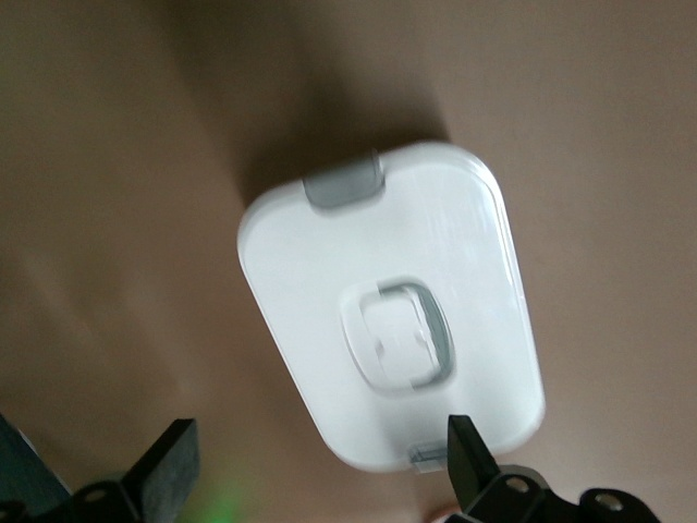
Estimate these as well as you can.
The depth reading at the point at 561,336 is 55.1 centimeters.
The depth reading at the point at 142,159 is 51.6 centimeters.
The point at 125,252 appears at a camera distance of 57.1 centimeters.
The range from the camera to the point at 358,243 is 36.5 centimeters.
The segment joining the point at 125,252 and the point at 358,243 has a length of 37.5 centimeters.
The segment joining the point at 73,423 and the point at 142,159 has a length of 50.6 centimeters.
